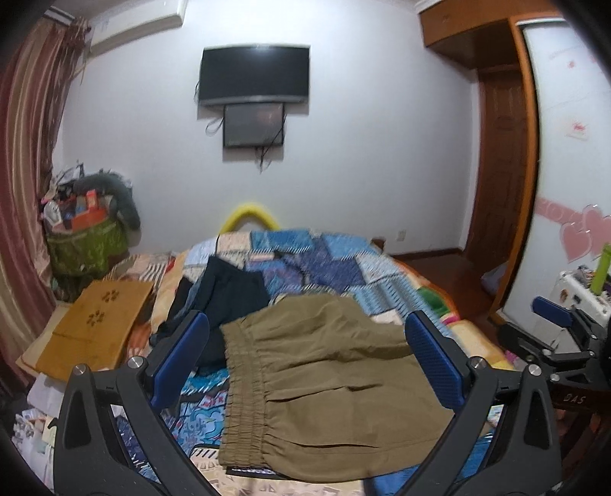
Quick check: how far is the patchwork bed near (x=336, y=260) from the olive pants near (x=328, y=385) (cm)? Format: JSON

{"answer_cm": 57.2}

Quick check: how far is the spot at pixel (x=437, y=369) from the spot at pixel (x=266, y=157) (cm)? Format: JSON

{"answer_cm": 160.2}

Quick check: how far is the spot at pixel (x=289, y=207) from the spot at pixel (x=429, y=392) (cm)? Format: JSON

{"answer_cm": 150.4}

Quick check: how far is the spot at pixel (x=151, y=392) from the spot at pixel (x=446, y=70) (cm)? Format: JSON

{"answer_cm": 260.1}

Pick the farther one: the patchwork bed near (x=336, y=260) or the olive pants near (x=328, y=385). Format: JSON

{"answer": "patchwork bed"}

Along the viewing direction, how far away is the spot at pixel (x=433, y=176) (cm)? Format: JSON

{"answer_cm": 183.0}

